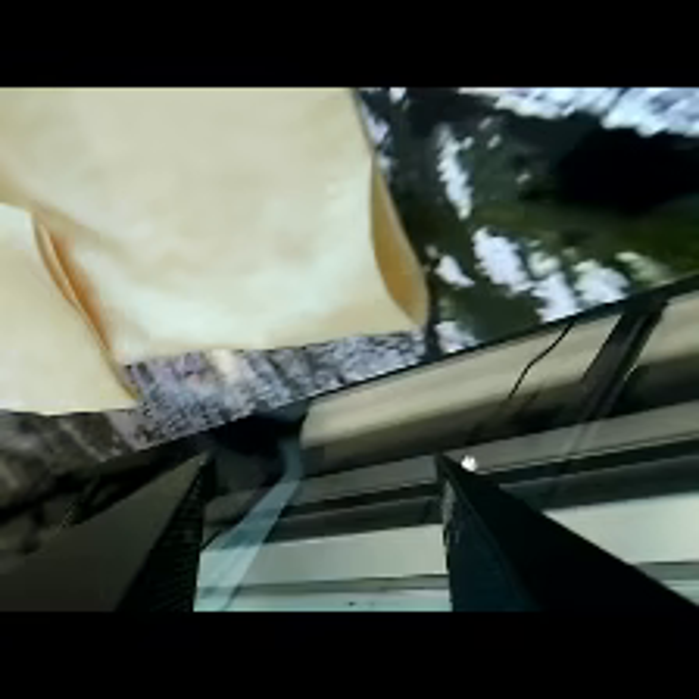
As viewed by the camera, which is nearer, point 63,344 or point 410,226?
point 410,226

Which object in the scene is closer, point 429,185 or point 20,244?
point 429,185

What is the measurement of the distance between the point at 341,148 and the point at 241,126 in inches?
1.50

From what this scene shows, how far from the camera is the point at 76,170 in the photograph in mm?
288

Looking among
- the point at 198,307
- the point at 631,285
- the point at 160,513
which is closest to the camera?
the point at 160,513

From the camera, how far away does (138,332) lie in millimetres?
308

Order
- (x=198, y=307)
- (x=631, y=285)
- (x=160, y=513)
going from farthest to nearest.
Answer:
(x=198, y=307) → (x=631, y=285) → (x=160, y=513)

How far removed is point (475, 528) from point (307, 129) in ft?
0.48

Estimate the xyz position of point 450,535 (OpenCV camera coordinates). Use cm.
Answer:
(3.1, 3.2, 15.3)

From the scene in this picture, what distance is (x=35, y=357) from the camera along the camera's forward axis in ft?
1.18

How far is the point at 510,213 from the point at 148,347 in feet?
0.54

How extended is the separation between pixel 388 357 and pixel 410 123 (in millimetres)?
79

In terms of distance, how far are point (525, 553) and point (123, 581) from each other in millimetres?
64

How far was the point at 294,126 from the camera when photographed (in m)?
0.23

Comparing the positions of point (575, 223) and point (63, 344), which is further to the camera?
point (63, 344)

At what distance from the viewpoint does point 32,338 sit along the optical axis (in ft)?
1.16

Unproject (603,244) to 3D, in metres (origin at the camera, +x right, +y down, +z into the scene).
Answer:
(0.083, -0.040, 0.199)

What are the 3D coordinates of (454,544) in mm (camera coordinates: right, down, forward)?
(31, 33, 150)

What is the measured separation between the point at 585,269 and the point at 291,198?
0.315ft

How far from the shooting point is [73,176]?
0.952 ft

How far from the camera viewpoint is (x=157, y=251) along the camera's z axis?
283 millimetres

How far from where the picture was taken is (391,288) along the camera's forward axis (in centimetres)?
23.2

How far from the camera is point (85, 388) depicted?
1.147ft
